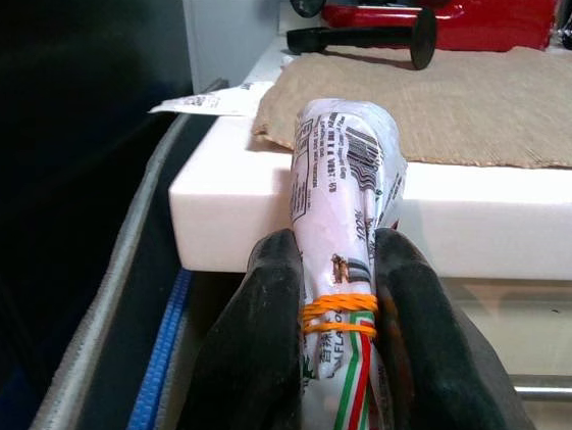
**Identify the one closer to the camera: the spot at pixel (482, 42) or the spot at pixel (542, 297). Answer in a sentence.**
The spot at pixel (542, 297) is closest.

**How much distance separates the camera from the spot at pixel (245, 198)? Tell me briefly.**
15.2 cm, roughly.

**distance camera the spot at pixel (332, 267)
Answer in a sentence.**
The camera is 8.0 cm from the spot at pixel (332, 267).

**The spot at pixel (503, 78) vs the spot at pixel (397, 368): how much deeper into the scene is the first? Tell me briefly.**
26.4 cm behind.

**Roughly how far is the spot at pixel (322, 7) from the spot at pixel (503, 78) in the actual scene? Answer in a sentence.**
The distance is about 26.9 cm.

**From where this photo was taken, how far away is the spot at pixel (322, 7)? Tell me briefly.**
51.2 cm or so.

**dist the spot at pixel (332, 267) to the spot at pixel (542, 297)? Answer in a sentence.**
I'd say 13.9 cm.

